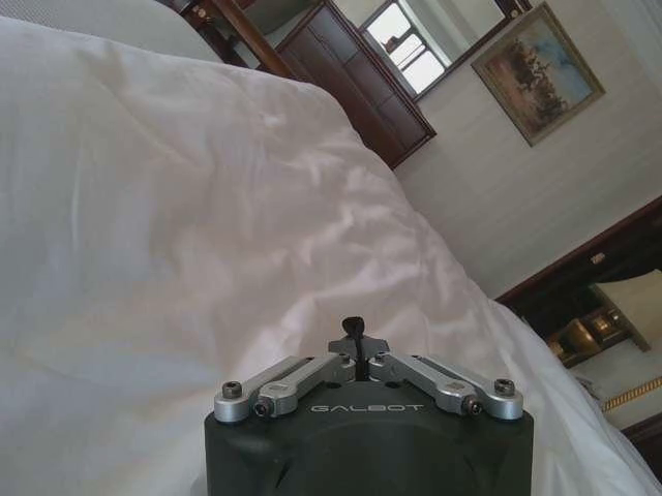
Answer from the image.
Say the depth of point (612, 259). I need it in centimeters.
326.3 cm
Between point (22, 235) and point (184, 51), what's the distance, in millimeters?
1091 mm
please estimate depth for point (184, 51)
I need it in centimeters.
108.3 cm
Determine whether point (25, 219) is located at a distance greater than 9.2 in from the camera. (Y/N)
N
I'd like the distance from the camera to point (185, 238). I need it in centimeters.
28.3 cm
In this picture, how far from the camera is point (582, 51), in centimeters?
290.5 cm
